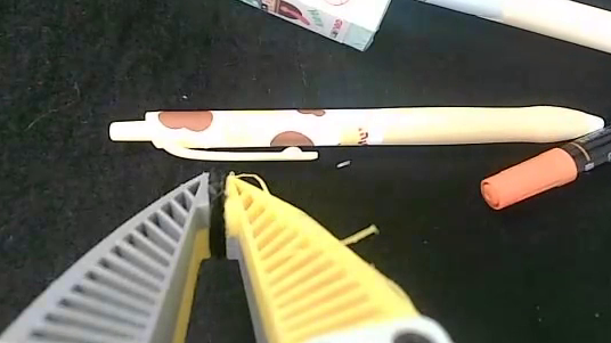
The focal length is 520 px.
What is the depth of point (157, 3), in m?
0.172
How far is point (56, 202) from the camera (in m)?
0.154
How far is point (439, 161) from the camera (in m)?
0.161
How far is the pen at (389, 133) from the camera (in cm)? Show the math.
Physical size ~ 15.1 cm
Edge pixels: (110, 137), (601, 130)
Size in pixels = sqrt((601 - 110)**2 + (137 - 130)**2) = 491 px
Distance = focal length * physical size / size in pixels = 520 * 15.1 / 491 = 16.0 cm
